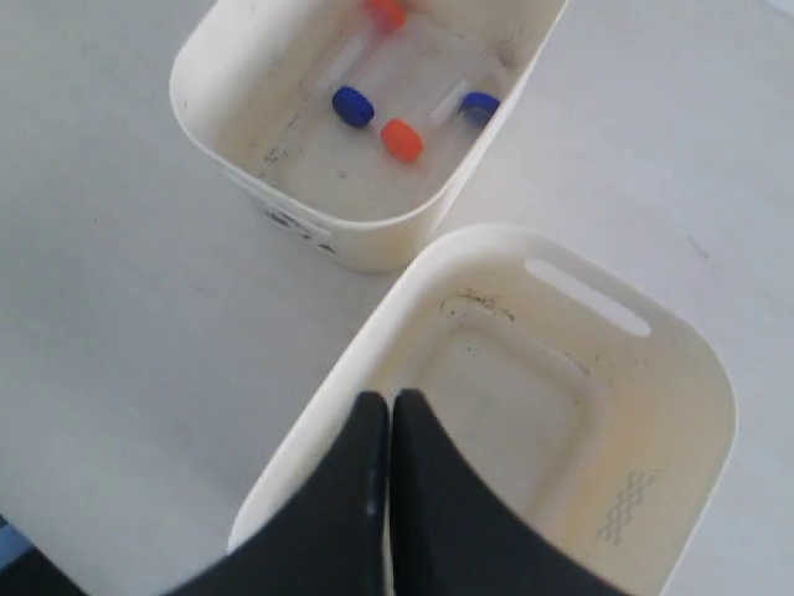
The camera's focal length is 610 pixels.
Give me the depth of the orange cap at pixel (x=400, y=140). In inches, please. 18.8 inches
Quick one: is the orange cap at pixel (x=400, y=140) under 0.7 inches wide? No
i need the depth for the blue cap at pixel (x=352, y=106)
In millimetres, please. 484 millimetres
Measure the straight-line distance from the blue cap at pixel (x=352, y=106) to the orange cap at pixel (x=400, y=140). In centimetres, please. 4.8 centimetres
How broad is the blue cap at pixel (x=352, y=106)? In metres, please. 0.036 metres
